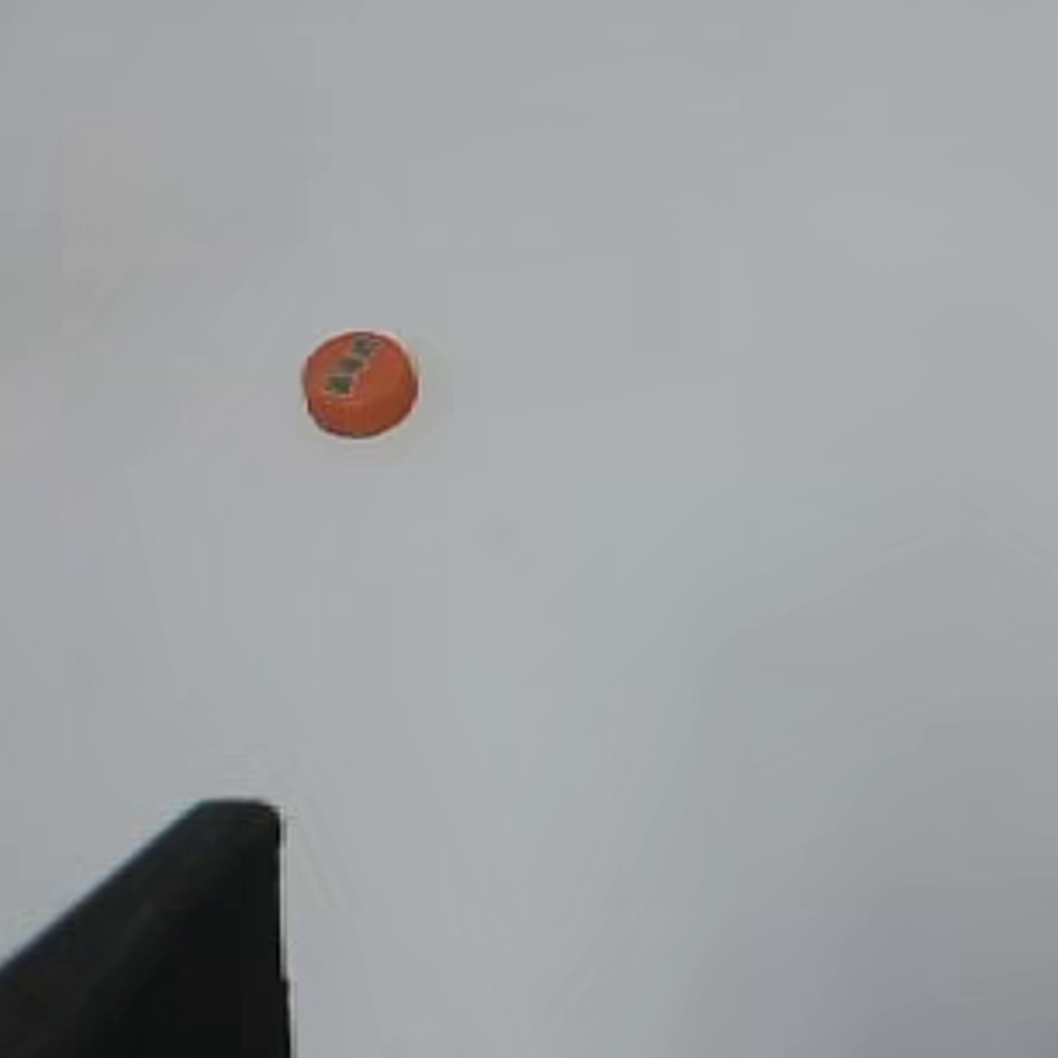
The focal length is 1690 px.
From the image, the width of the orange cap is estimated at 2.9cm.
